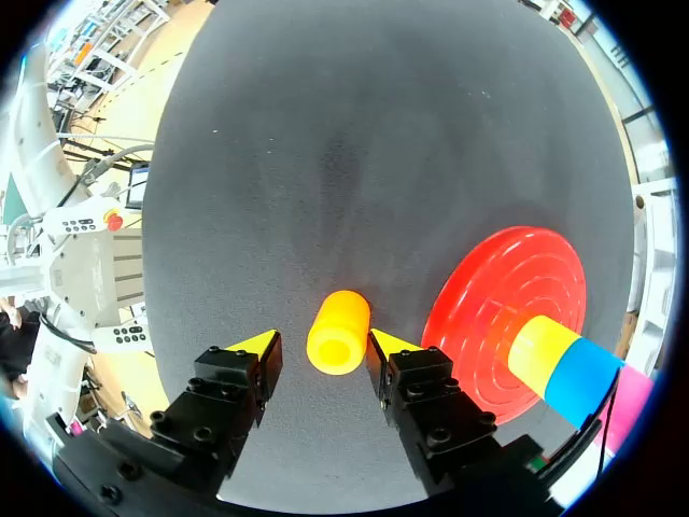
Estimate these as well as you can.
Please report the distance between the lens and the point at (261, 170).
about 147 millimeters
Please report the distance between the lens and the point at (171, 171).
about 160 millimeters
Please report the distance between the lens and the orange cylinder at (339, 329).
about 89 millimeters
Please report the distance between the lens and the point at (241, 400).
about 62 millimeters
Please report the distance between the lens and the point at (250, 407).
about 65 millimeters
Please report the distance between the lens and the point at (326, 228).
about 143 millimeters
